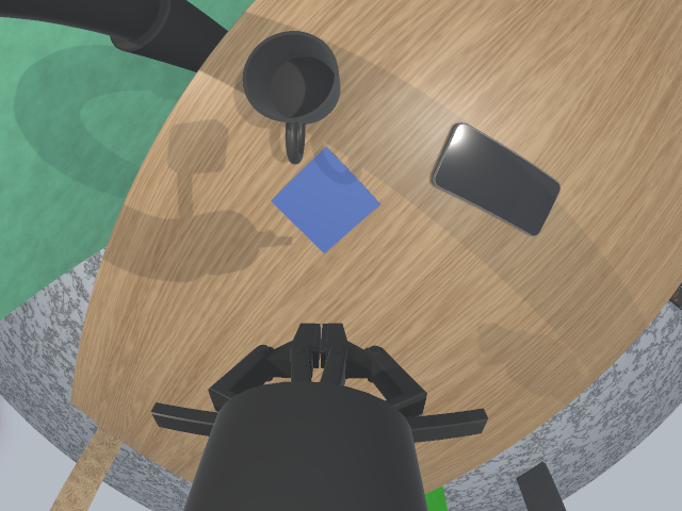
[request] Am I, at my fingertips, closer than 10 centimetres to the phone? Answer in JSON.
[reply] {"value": false}
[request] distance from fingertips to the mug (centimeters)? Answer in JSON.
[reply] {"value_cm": 24.3}
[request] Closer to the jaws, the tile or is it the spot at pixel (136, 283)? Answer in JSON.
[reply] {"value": "tile"}
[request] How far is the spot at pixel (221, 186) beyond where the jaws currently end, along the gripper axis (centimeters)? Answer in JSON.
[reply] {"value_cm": 20.0}
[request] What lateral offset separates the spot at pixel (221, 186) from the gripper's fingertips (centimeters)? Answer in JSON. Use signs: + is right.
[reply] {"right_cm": -12.0}
